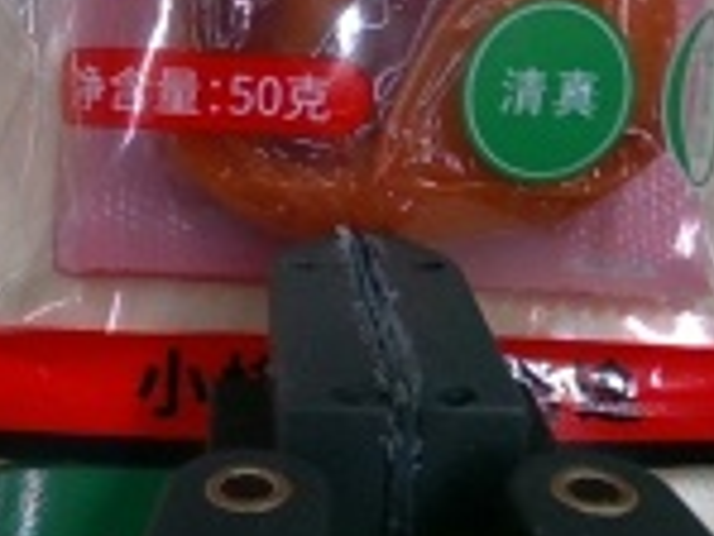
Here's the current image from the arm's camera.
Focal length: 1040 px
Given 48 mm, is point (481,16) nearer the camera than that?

no

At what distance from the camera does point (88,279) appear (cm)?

11.3 cm

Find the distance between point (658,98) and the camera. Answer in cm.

11.3 cm

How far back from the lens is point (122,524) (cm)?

10.2 cm

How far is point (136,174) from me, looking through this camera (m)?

0.108 m

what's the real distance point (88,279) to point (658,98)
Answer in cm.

6.4 cm

